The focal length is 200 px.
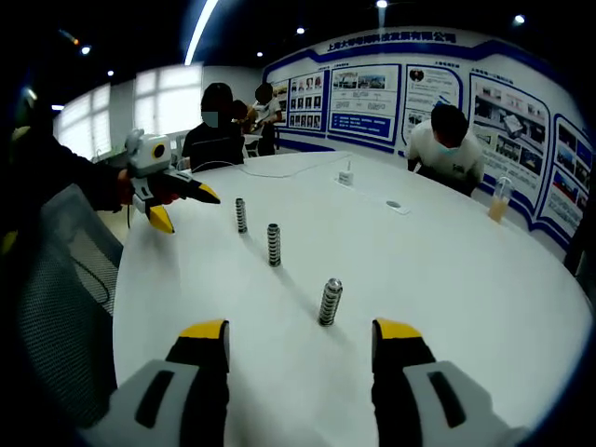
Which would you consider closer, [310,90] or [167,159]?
[167,159]

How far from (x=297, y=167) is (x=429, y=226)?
51.7 cm

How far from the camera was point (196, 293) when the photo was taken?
0.201 m

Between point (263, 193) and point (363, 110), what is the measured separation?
2359 mm

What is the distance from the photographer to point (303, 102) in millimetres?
2968

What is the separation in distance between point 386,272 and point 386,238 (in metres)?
0.091

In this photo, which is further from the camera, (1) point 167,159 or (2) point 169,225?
(1) point 167,159

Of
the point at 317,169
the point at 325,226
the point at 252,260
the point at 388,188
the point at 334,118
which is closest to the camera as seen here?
the point at 252,260

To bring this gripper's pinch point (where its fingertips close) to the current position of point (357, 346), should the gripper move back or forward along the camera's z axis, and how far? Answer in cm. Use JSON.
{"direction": "forward", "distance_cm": 3.2}

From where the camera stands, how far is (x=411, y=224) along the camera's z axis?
374 mm

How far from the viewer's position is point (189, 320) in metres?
0.168

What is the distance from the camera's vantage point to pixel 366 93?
6.432 feet

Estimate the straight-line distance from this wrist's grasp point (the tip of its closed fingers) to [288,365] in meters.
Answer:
0.060

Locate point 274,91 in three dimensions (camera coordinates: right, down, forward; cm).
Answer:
(-59.9, -306.9, 355.5)

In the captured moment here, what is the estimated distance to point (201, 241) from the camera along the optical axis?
0.290 metres

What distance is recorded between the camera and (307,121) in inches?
119.61

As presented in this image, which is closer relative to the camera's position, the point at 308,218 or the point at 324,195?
the point at 308,218

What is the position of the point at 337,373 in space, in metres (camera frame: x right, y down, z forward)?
(0.031, 0.124, 0.135)

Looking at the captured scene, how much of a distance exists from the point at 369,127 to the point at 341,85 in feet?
2.679

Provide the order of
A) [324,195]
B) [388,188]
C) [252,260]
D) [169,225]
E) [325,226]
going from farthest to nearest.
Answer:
[388,188]
[324,195]
[325,226]
[252,260]
[169,225]

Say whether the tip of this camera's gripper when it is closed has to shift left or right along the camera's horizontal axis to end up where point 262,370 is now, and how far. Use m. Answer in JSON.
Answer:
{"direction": "left", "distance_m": 0.038}

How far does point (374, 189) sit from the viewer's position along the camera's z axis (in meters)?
0.554

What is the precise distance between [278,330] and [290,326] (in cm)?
1.2

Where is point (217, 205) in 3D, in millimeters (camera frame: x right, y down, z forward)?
(-187, -55, 409)

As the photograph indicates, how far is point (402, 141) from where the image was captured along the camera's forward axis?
1852mm

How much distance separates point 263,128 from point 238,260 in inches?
95.54

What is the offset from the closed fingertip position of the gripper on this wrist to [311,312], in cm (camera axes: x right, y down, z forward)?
(0.7, 2.5, 6.9)
